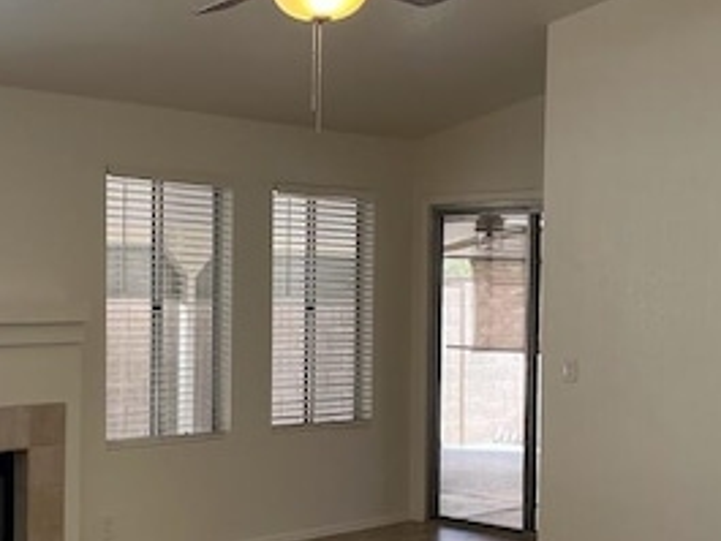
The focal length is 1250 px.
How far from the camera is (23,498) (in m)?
5.98

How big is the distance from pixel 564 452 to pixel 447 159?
8.60 feet

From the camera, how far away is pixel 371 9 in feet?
18.2

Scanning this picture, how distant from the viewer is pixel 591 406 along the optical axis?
5.95 meters

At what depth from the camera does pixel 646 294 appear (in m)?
5.79

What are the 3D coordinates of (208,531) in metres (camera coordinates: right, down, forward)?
(-0.86, 1.47, 6.96)

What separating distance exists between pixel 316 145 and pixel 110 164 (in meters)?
1.55

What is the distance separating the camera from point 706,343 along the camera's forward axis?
5.59 meters

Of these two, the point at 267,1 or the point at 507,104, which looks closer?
the point at 267,1

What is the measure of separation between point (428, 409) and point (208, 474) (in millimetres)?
1805

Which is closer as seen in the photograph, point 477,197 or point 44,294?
point 44,294

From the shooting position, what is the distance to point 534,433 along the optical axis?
7.82 m

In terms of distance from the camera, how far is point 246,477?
717cm

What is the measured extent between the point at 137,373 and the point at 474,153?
8.64 feet

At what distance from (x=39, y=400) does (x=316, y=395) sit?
214 centimetres

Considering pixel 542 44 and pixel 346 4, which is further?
pixel 542 44

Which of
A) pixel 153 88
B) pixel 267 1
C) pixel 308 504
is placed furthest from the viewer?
pixel 308 504

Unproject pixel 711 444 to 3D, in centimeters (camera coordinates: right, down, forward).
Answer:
(151, 76, 555)

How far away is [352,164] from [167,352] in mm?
1793

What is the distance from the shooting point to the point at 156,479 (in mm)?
6664

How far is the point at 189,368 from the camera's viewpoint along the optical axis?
695 centimetres

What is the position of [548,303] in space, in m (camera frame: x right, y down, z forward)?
(0.89, 0.16, 6.12)

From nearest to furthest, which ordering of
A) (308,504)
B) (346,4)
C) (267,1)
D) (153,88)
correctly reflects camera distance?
(346,4) < (267,1) < (153,88) < (308,504)
